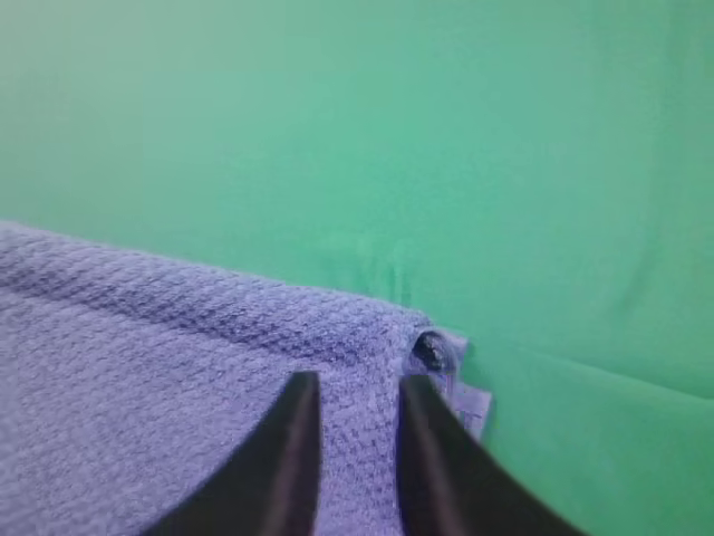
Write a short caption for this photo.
Gripper over a folded purple towel
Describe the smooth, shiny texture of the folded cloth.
The folded cloth isn't smooth and shiny; it has a rough, fuzzy texture.
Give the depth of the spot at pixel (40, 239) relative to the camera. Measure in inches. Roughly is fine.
About 12 in from the camera.
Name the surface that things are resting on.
A green, cloth-like surface
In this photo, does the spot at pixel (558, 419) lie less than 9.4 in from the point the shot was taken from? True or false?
False.
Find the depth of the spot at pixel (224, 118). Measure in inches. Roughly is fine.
Roughly 14 in from the viewpoint.
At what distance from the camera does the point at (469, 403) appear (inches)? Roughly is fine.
I'd estimate 12 in.
